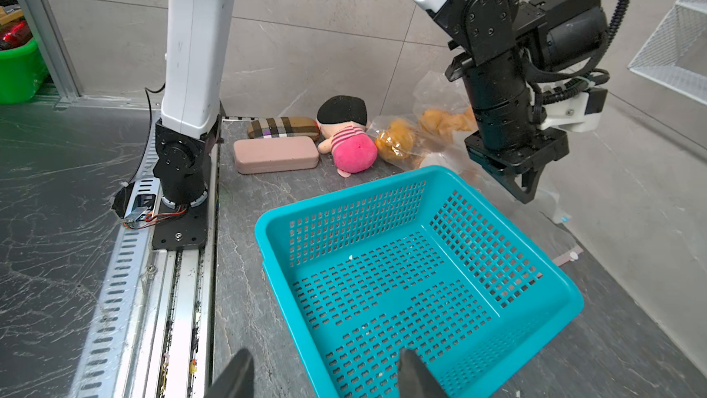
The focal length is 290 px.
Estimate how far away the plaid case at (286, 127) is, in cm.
61.3
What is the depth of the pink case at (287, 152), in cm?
56.2
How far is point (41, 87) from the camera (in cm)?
60.8
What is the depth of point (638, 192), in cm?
53.5
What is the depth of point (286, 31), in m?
0.651
